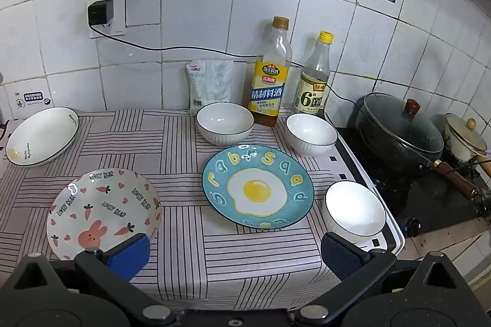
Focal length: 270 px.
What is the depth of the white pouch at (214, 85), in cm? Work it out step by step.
Actual size ≈ 9.3 cm
Edges: (190, 87), (230, 85)
Apparent size = √((230 - 190)² + (87 - 85)²) = 40 px
Depth = focal length × actual size / apparent size = 270 × 9.3 / 40 = 62.8 cm
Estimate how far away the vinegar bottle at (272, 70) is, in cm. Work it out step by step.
Actual size ≈ 7.2 cm
Edges: (255, 66), (287, 74)
Apparent size = √((287 - 255)² + (74 - 66)²) = 33 px
Depth = focal length × actual size / apparent size = 270 × 7.2 / 33 = 58.9 cm
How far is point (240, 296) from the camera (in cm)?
41.4
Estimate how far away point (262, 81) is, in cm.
57.1
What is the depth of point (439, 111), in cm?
80.9
